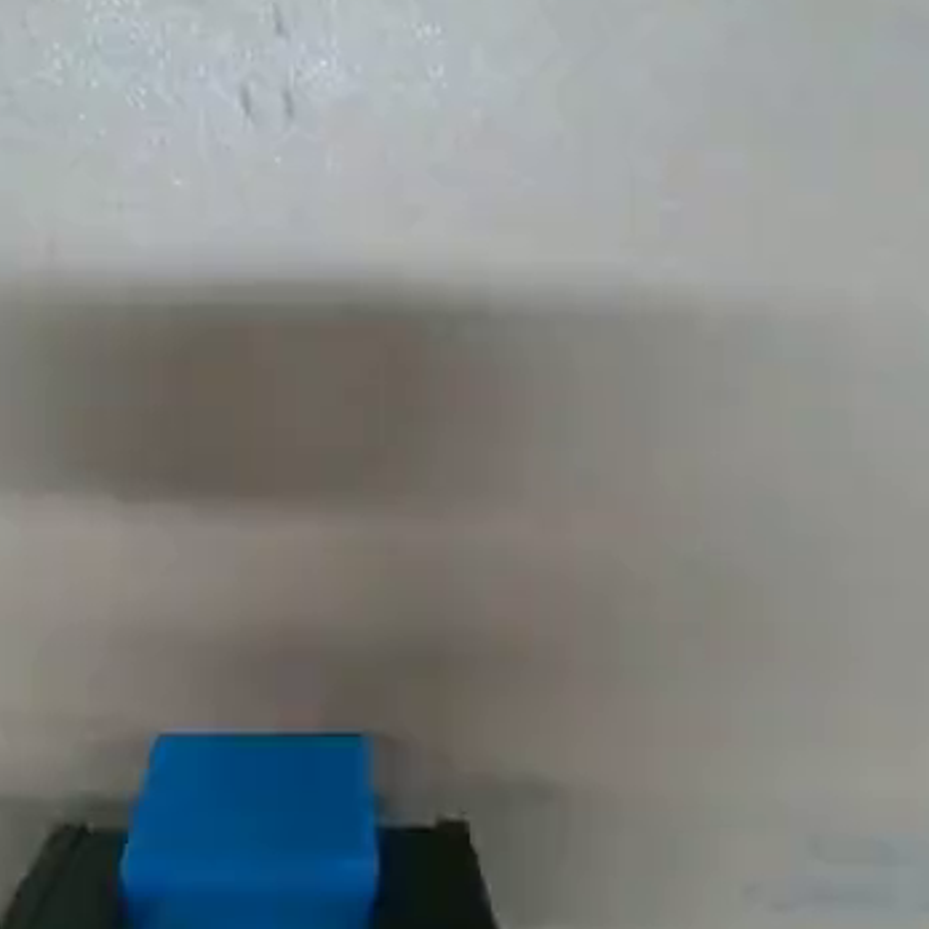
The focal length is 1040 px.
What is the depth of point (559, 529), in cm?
15.9
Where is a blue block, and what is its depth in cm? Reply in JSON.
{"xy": [252, 852], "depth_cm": 12.7}
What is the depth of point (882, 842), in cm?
17.7
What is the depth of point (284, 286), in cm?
14.7
